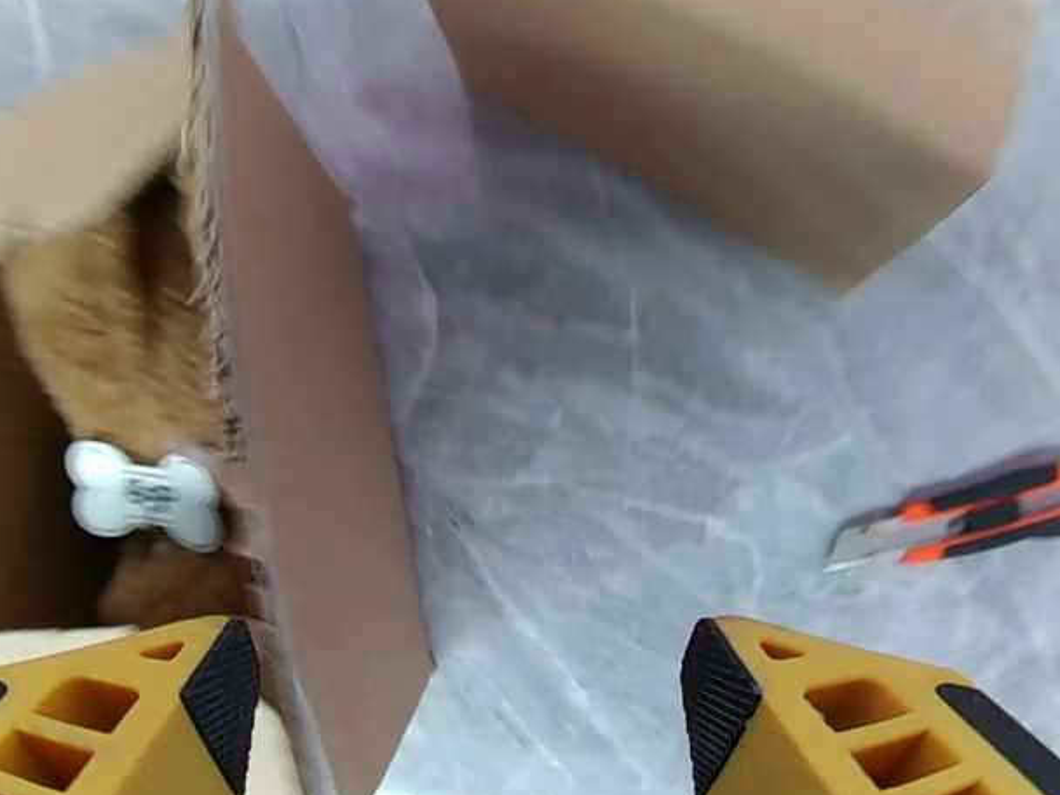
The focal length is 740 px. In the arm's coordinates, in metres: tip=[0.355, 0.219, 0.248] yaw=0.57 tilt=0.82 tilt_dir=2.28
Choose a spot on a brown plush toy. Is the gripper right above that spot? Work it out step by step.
Brown plush toy: at (108, 311)
Going straight down, the gripper lands at: (550, 568)
Error right in the image: about -0.133 m
Error up in the image: about 0.082 m
Image right, in the arm's axes = (cos(yaw), sin(yaw)) = (cos(0.57), sin(0.57)) = (0.842, 0.540)
Image up, in the arm's axes = (-sin(yaw), cos(yaw)) = (-0.540, 0.842)
Move = error right * image right + error up * image up = -0.133 * (0.842, 0.540) + 0.082 * (-0.540, 0.842) = (-0.156, -0.003) m
Goal = tip + move = (0.355, 0.219) + (-0.156, -0.003) = (0.199, 0.216) m
Length of the move = sqrt((-0.156)^2 + (-0.003)^2) = 0.156 m
Lined up (within 0.02 m)? 0.156 >= 0.02, so no
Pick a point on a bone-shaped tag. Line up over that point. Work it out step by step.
Bone-shaped tag: at (119, 496)
Going straight down, the gripper lands at: (550, 568)
Error right in the image: about -0.132 m
Error up in the image: about 0.023 m
Image right, in the arm's axes = (cos(yaw), sin(yaw)) = (cos(0.57), sin(0.57)) = (0.842, 0.540)
Image up, in the arm's axes = (-sin(yaw), cos(yaw)) = (-0.540, 0.842)
Move = error right * image right + error up * image up = -0.132 * (0.842, 0.540) + 0.023 * (-0.540, 0.842) = (-0.124, -0.052) m
Goal = tip + move = (0.355, 0.219) + (-0.124, -0.052) = (0.231, 0.167) m
Length of the move = sqrt((-0.124)^2 + (-0.052)^2) = 0.134 m
Lined up before the move (within 0.02 m)? 0.134 >= 0.02, so no
